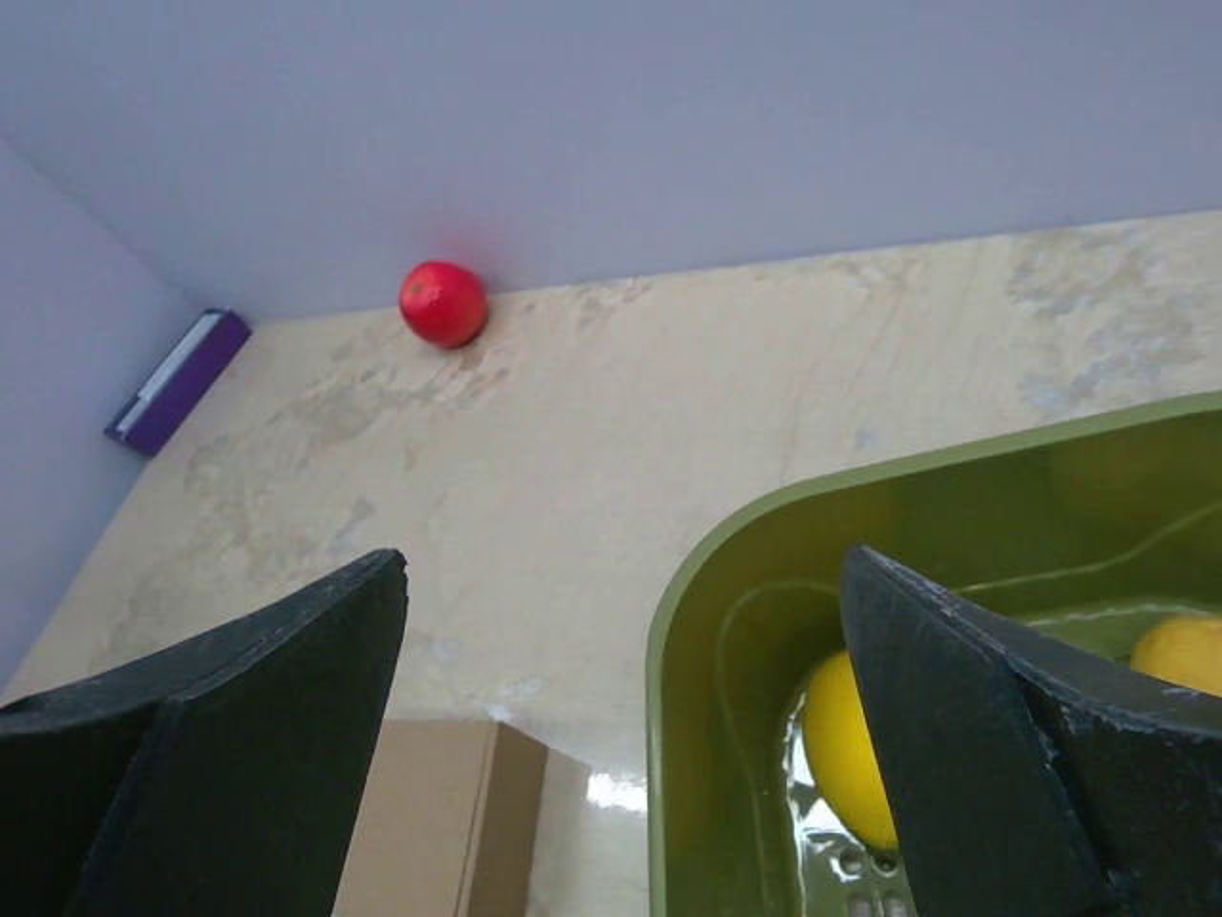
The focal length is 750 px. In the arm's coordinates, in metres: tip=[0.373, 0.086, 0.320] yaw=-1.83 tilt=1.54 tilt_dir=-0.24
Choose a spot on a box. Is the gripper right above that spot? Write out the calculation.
Box: pixel (443, 839)
Where the gripper would land: (846, 838)
Offset right in the picture ≈ -0.201 m
Offset up in the picture ≈ 0.009 m
Picture right, in the arm's axes = (cos(yaw), sin(yaw)) = (cos(-1.83), sin(-1.83)) = (-0.256, -0.967)
Picture up, in the arm's axes = (-sin(yaw), cos(yaw)) = (0.967, -0.256)
Move = offset right × picture right + offset up × picture up = -0.201 × (-0.256, -0.967) + 0.009 × (0.967, -0.256) = (0.060, 0.192) m
Target = tip + move = (0.373, 0.086) + (0.060, 0.192) = (0.433, 0.278) m
Length of the move = √(0.060² + 0.192²) = 0.201 m
Lined up (within 0.02 m)? 0.201 ≥ 0.02, so no
